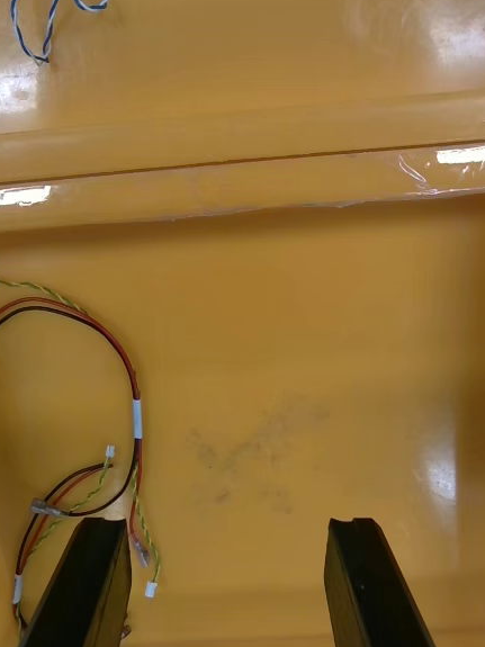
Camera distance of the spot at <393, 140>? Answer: 14.3 cm
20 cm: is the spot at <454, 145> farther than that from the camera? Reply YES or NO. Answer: NO
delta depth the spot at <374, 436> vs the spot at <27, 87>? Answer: 5.6 cm
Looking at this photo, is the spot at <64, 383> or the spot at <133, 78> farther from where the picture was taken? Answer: The spot at <64, 383>
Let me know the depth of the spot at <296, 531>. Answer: 26.5 cm
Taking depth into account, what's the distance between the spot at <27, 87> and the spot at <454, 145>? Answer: 17.8 cm
